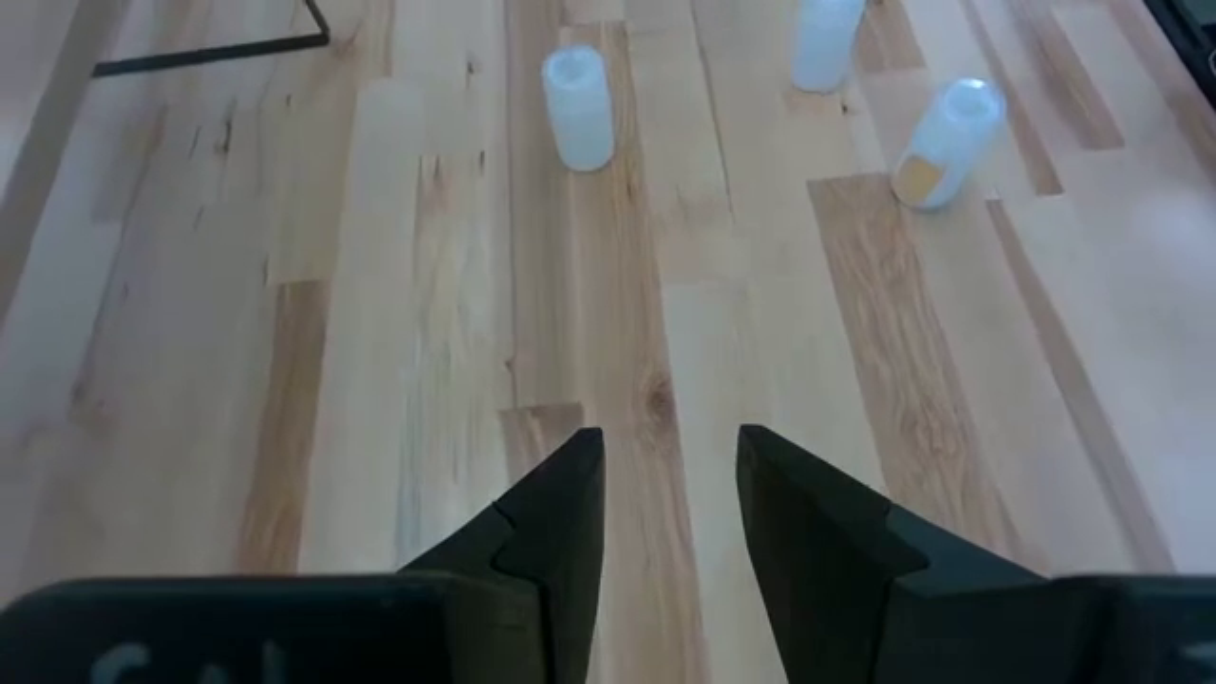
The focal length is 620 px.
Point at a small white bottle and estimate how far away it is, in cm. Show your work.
Location: (572, 73)
Endpoints: (570, 48), (590, 170)
Size in the image = √((590 − 570)² + (170 − 48)²) = 124 px
Physical size ≈ 6.5 cm
Depth = focal length × physical size ÷ size in the image = 620 × 6.5 ÷ 124 = 32.5 cm
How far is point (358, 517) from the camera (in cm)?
27.8
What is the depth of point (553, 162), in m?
0.358
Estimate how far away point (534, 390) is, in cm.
29.9
